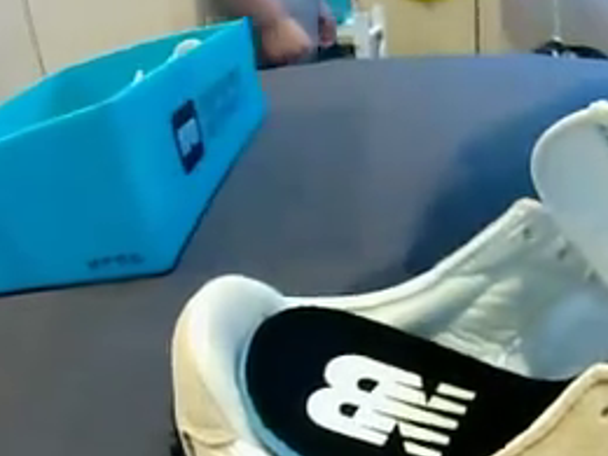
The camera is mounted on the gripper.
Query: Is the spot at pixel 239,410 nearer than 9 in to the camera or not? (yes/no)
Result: yes
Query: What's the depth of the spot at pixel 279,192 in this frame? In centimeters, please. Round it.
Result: It's about 45 cm away.
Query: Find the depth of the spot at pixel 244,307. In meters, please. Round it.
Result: 0.14 m or so.
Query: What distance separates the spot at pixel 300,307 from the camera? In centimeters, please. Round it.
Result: Its depth is about 15 cm.
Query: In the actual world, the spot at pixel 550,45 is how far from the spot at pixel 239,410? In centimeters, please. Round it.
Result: approx 184 cm
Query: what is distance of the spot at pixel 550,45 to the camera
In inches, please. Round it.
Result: The depth is 61 in.
